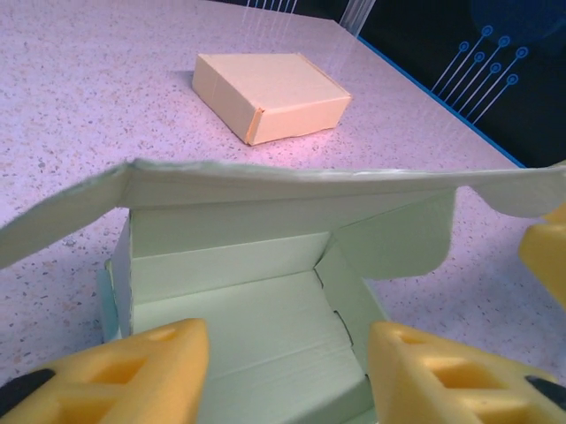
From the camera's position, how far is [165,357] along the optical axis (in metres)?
0.069

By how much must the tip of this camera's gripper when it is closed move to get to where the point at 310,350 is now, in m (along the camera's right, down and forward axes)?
(0.017, 0.055, 0.127)

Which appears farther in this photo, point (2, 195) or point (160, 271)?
point (2, 195)

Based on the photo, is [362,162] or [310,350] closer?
[310,350]

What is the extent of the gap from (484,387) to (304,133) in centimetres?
34.7

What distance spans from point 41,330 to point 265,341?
0.122m

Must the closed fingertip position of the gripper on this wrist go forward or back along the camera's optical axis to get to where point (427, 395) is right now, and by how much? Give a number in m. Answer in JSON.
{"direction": "back", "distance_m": 0.036}

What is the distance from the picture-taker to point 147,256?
0.165 m

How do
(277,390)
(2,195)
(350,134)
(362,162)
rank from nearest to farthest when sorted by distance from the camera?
(277,390), (2,195), (362,162), (350,134)

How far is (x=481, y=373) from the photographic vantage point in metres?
0.066

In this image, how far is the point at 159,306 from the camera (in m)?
0.202

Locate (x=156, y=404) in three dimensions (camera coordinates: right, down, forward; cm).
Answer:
(-2.3, 3.5, 6.2)

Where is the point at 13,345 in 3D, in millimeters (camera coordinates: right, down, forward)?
(-132, 66, 167)

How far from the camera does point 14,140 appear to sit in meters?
0.248

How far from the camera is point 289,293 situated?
0.788ft

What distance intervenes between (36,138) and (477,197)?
479mm

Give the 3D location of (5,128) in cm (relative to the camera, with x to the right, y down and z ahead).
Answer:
(-20.6, -6.2, 25.3)

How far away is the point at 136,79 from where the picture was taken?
0.352 metres

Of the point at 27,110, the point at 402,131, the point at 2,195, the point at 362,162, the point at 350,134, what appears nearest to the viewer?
the point at 2,195

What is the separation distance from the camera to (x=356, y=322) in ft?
0.745

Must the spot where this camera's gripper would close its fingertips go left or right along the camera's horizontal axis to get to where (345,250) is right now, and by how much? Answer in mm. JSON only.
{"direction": "right", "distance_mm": 39}

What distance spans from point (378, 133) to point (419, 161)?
65 mm

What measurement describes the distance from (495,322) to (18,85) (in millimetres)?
458

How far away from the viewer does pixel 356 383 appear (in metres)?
0.215

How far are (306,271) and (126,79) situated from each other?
0.875 feet

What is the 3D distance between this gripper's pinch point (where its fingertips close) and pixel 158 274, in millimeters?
111

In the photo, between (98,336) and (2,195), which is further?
(2,195)
